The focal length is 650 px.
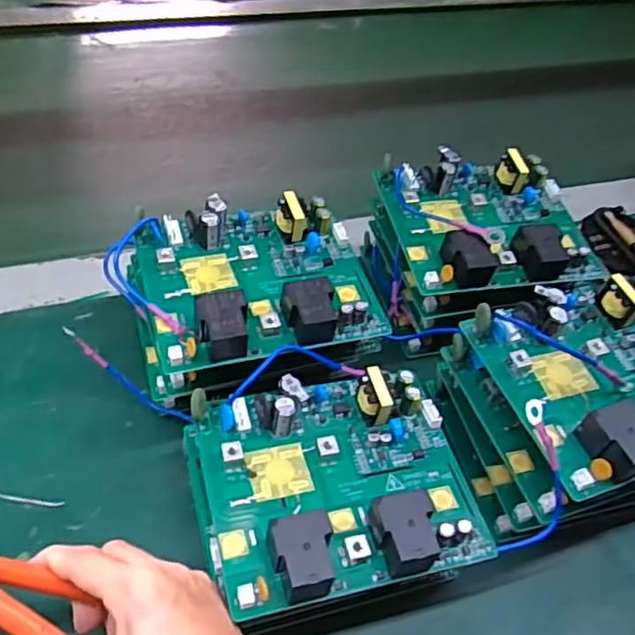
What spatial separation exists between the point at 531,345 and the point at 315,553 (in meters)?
0.172

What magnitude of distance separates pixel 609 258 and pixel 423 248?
204mm

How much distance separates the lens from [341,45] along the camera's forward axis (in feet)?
2.548

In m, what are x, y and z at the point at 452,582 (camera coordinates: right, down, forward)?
(0.073, 0.143, 0.352)

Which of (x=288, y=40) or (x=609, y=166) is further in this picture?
(x=288, y=40)

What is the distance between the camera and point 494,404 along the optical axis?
0.369 meters

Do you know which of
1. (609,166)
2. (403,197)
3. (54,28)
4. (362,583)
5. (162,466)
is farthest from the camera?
(54,28)

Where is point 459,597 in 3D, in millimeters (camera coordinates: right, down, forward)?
(75, 147, 344)

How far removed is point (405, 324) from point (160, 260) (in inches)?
6.99

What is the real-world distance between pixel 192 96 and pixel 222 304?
0.400 metres

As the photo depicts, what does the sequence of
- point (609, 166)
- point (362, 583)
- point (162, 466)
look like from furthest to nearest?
point (609, 166)
point (162, 466)
point (362, 583)

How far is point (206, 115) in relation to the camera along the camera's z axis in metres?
0.660

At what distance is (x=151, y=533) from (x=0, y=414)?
126 mm

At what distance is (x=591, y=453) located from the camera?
0.323 m

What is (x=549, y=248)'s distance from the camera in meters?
0.403

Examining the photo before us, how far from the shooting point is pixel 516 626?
0.337m

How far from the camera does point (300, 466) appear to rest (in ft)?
1.095

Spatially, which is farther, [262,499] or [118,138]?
[118,138]

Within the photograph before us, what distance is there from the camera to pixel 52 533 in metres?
0.350

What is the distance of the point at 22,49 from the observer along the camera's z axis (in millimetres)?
677

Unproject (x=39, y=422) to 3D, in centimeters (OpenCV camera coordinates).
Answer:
(-16.8, 6.3, 39.4)

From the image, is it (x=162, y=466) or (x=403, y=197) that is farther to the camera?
(x=403, y=197)

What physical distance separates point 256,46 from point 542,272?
0.490 meters
